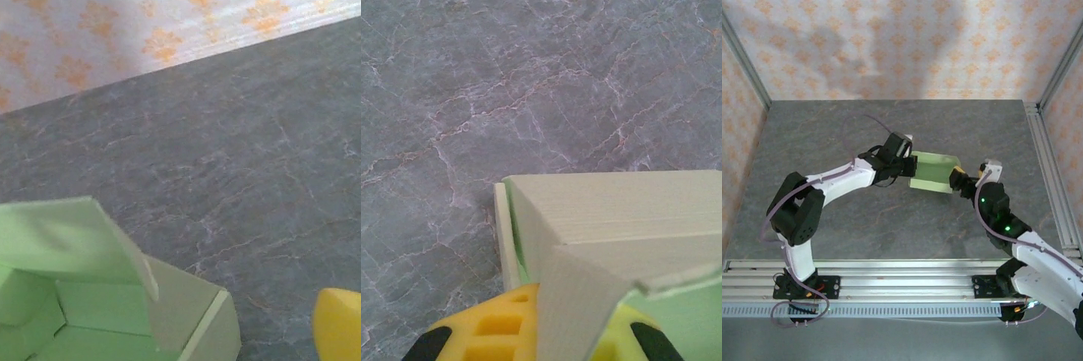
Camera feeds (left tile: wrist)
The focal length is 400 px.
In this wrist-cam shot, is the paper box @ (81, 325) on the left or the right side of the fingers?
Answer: Left.
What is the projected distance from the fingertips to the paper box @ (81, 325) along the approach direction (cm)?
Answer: 13.8 cm.
